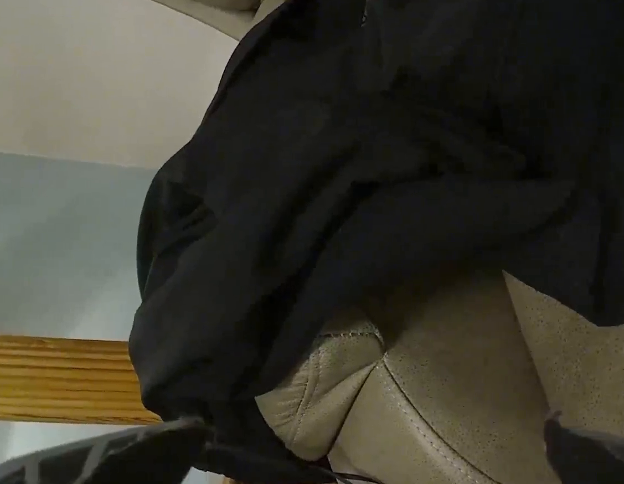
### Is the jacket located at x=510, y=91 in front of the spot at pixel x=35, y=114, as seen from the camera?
yes

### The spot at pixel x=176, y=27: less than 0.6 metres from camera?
no

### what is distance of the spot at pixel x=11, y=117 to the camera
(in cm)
Close to 139.6 centimetres.

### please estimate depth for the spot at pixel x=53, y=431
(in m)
That's 1.045 metres.

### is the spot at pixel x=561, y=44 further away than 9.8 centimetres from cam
yes

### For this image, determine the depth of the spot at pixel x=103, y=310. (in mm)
Its depth is about 1243 millimetres.

